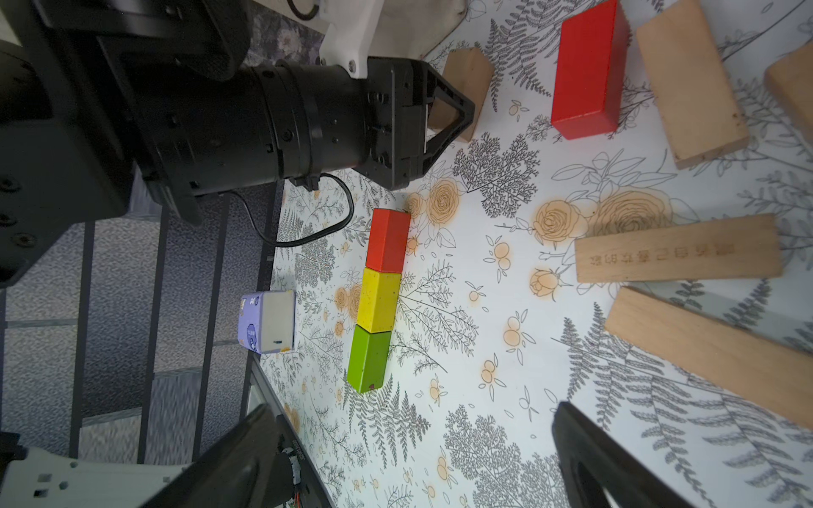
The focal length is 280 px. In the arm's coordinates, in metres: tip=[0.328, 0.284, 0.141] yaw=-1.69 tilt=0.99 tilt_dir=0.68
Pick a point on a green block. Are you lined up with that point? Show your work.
Green block: at (371, 344)
Where the gripper would land if lowered vertically: (563, 364)
Gap right in the image: about -0.180 m
Gap up in the image: about -0.004 m
Image right, in the arm's axes = (cos(yaw), sin(yaw)) = (cos(-1.69), sin(-1.69)) = (-0.119, -0.993)
Image up, in the arm's axes = (-sin(yaw), cos(yaw)) = (0.993, -0.119)
Move = gap right * image right + gap up * image up = -0.180 * (-0.119, -0.993) + (-0.004) * (0.993, -0.119) = (0.017, 0.179) m
New position = tip + move = (0.328, 0.284) + (0.017, 0.179) = (0.345, 0.463) m
Distance to move = sqrt(0.017^2 + 0.179^2) = 0.180 m
Lined up (within 0.02 m)? 0.180 >= 0.02, so no
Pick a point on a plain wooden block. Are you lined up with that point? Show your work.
Plain wooden block: at (701, 115)
Where the gripper would land if lowered vertically: (563, 364)
Gap right in the image: about 0.076 m
Gap up in the image: about 0.118 m
Image right, in the arm's axes = (cos(yaw), sin(yaw)) = (cos(-1.69), sin(-1.69)) = (-0.119, -0.993)
Image up, in the arm's axes = (-sin(yaw), cos(yaw)) = (0.993, -0.119)
Move = gap right * image right + gap up * image up = 0.076 * (-0.119, -0.993) + 0.118 * (0.993, -0.119) = (0.108, -0.090) m
New position = tip + move = (0.328, 0.284) + (0.108, -0.090) = (0.436, 0.194) m
Distance to move = sqrt(0.108^2 + (-0.090)^2) = 0.141 m
Lined up (within 0.02 m)? 0.141 >= 0.02, so no
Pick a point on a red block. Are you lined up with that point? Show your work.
Red block: at (591, 64)
Where the gripper would land if lowered vertically: (563, 364)
Gap right in the image: about 0.038 m
Gap up in the image: about 0.158 m
Image right, in the arm's axes = (cos(yaw), sin(yaw)) = (cos(-1.69), sin(-1.69)) = (-0.119, -0.993)
Image up, in the arm's axes = (-sin(yaw), cos(yaw)) = (0.993, -0.119)
Move = gap right * image right + gap up * image up = 0.038 * (-0.119, -0.993) + 0.158 * (0.993, -0.119) = (0.152, -0.057) m
New position = tip + move = (0.328, 0.284) + (0.152, -0.057) = (0.480, 0.227) m
Distance to move = sqrt(0.152^2 + (-0.057)^2) = 0.162 m
Lined up (within 0.02 m)? 0.162 >= 0.02, so no
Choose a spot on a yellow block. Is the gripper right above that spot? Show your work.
Yellow block: at (379, 284)
Where the gripper would land if lowered vertically: (563, 364)
Gap right in the image: about -0.161 m
Gap up in the image: about 0.053 m
Image right, in the arm's axes = (cos(yaw), sin(yaw)) = (cos(-1.69), sin(-1.69)) = (-0.119, -0.993)
Image up, in the arm's axes = (-sin(yaw), cos(yaw)) = (0.993, -0.119)
Move = gap right * image right + gap up * image up = -0.161 * (-0.119, -0.993) + 0.053 * (0.993, -0.119) = (0.072, 0.154) m
New position = tip + move = (0.328, 0.284) + (0.072, 0.154) = (0.400, 0.438) m
Distance to move = sqrt(0.072^2 + 0.154^2) = 0.170 m
Lined up (within 0.02 m)? 0.170 >= 0.02, so no
